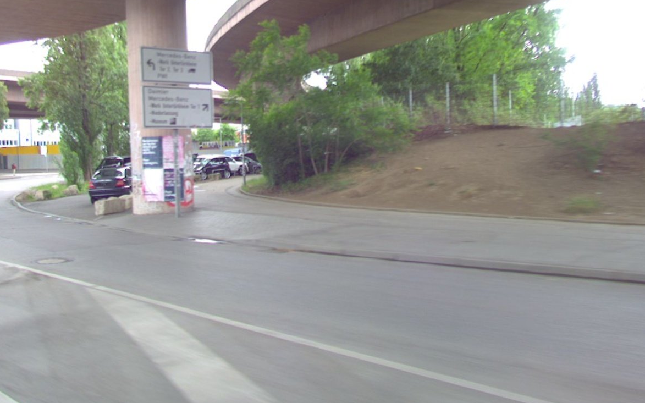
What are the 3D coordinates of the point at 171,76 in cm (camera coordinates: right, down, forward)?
(-432, -348, 1514)

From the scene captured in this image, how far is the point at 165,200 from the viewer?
16456 mm

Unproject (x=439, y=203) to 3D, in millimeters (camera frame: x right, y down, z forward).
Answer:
(3075, 29, 15581)

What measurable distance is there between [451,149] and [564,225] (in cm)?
951

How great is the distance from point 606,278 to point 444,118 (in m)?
16.9

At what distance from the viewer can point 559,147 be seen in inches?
714

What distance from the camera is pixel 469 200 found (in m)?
15.4

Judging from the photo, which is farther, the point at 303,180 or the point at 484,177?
the point at 303,180

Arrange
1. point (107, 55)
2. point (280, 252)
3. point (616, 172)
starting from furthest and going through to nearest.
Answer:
point (107, 55)
point (616, 172)
point (280, 252)

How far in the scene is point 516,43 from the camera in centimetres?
4466

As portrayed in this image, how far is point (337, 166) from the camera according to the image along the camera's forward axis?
76.7 feet

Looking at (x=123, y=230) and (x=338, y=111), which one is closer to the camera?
(x=123, y=230)

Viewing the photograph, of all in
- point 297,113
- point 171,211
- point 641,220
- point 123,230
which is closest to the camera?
point 641,220

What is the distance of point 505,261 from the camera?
855 centimetres

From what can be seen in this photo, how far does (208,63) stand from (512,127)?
1272cm

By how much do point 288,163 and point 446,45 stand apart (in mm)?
20183

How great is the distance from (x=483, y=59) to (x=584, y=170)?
78.0 feet

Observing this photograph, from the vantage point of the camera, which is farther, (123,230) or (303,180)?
(303,180)

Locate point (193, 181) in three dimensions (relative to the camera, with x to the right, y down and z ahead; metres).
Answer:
(-4.18, -0.61, 17.35)

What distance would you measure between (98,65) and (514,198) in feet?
100.0

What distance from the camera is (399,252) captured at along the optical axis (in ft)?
31.1

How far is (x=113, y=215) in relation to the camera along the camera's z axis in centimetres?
1747

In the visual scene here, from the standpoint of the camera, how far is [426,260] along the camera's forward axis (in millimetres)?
9157
